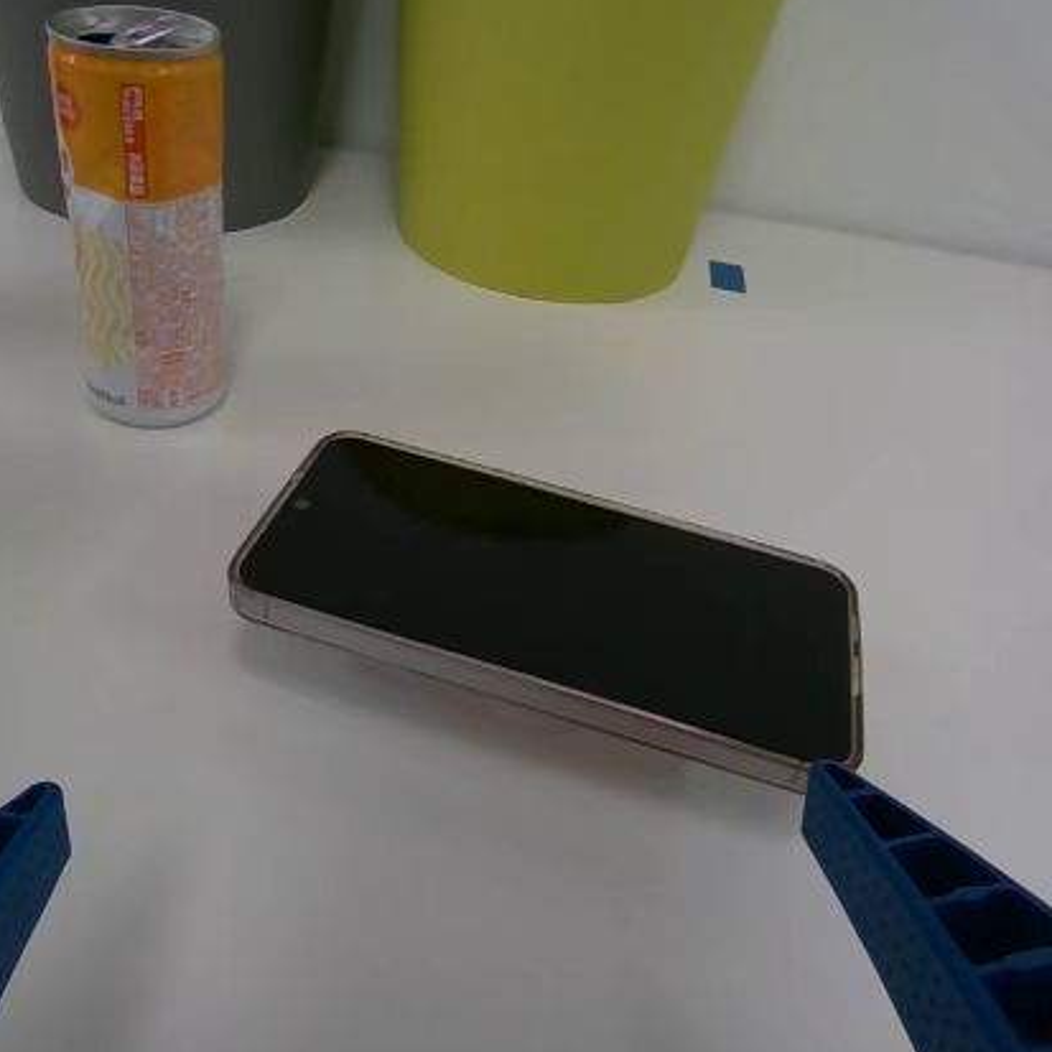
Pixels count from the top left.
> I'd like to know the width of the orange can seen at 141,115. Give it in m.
About 0.048 metres.
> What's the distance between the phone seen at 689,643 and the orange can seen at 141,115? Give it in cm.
About 22.0 centimetres.
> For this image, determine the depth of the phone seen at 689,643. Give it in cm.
About 25.8 centimetres.
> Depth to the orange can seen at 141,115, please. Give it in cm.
About 29.7 centimetres.
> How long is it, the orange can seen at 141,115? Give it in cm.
About 13.7 centimetres.
